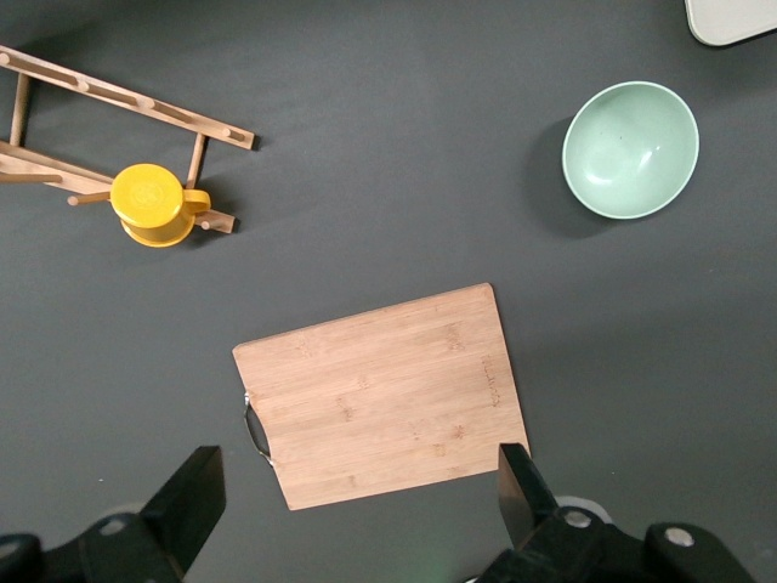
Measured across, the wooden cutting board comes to thirty-two centimetres.
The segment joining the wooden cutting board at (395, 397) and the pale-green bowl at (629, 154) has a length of thirty-nine centimetres.
